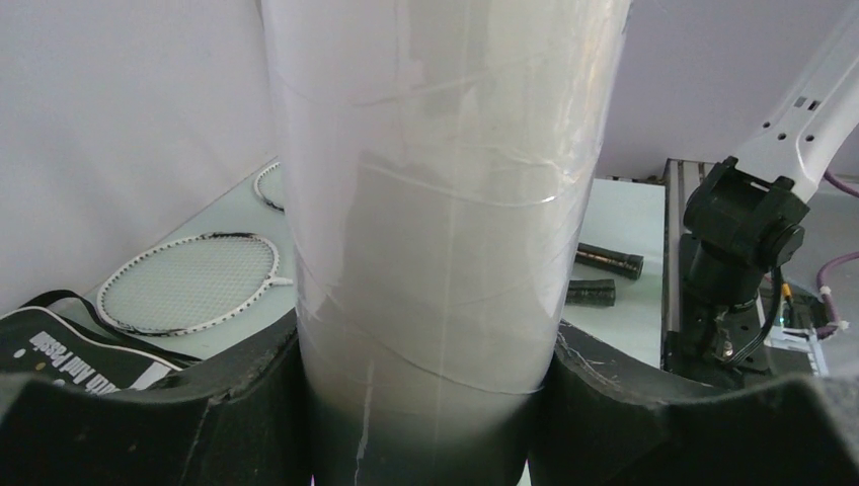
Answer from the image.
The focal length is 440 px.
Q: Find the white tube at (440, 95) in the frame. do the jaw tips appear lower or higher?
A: Lower.
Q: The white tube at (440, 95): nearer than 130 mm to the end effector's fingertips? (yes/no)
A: Yes.
